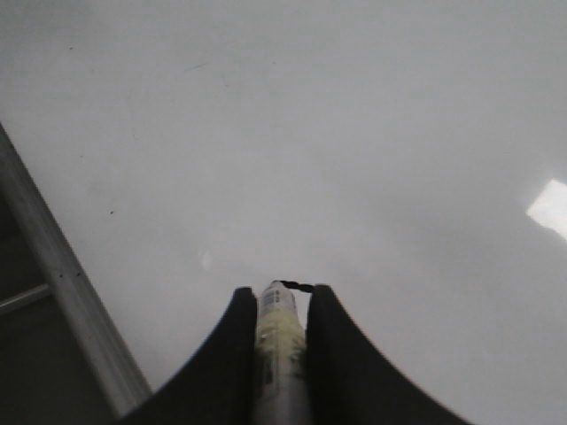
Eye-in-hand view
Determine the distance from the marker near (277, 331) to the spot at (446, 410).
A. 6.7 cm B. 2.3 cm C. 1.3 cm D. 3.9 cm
D. 3.9 cm
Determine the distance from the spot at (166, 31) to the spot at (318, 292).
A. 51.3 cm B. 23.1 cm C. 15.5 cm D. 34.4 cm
B. 23.1 cm
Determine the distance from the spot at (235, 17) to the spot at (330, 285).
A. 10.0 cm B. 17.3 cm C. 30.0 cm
B. 17.3 cm
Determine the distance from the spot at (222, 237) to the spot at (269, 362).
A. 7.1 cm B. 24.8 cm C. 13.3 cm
C. 13.3 cm
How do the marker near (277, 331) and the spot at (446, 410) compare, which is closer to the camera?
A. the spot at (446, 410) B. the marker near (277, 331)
A. the spot at (446, 410)
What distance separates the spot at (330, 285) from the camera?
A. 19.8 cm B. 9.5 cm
A. 19.8 cm
